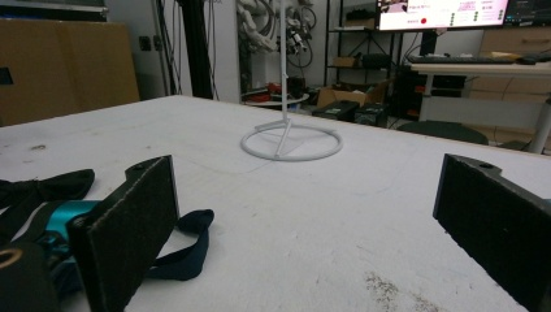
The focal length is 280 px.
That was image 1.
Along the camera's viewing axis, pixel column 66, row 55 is 1.61 m out.
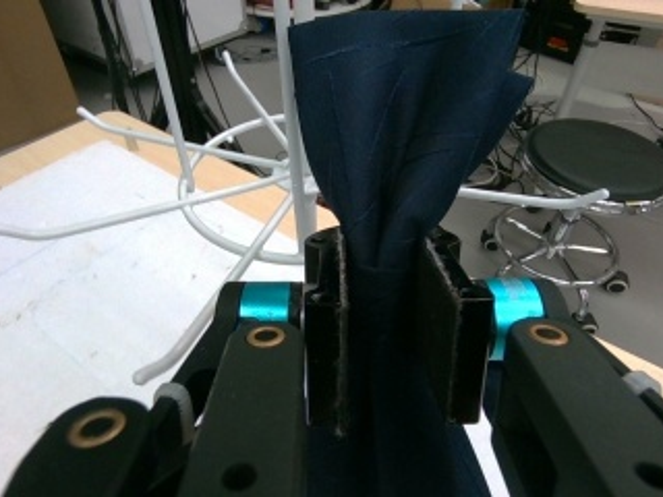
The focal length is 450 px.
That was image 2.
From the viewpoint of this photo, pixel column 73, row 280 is 0.40 m away.
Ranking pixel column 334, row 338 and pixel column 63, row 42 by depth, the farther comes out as pixel column 63, row 42.
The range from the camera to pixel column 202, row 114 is 1.41 m.
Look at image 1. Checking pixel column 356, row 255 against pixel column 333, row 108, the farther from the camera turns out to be pixel column 333, row 108.
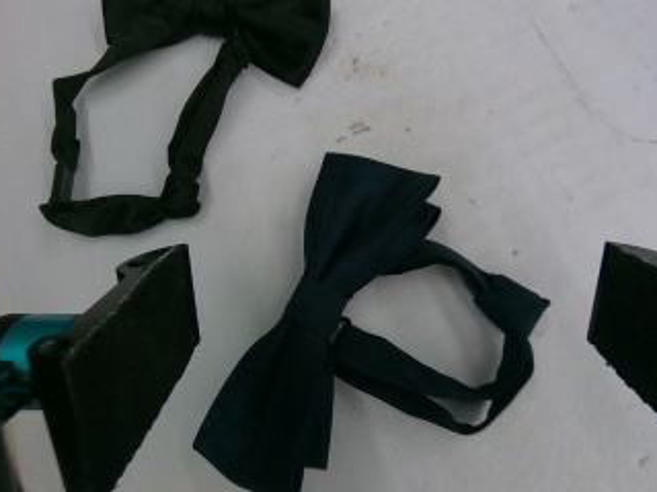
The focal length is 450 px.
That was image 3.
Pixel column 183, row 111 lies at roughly 0.18 m from the camera.
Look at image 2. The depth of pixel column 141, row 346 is 0.36 m.
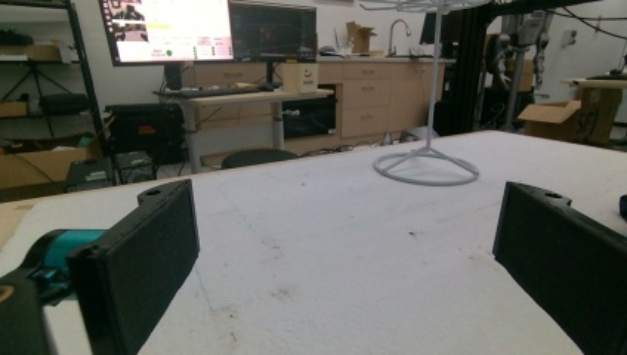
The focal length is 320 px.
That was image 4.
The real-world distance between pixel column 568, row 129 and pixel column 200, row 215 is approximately 2.31 m.
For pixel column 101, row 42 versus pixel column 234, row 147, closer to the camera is pixel column 234, row 147.
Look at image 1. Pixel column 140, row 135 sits 0.43 m from the camera.
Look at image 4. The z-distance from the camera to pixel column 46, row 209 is 0.33 m.
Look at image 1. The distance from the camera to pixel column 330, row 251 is 0.19 m.
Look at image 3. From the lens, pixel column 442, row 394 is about 0.15 m away.
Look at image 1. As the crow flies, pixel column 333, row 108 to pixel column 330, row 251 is 1.65 m.
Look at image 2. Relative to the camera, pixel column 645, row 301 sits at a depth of 1.25 m.
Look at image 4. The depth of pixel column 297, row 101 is 2.85 m.
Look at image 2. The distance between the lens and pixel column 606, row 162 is 0.96 m.
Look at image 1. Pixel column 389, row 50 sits 2.96 m from the camera.
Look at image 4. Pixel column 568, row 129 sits 1.91 m from the camera.
